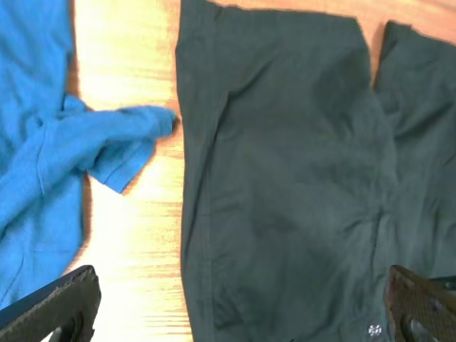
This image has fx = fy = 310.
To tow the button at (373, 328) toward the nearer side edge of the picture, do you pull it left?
No
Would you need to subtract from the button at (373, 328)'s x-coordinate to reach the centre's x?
Yes
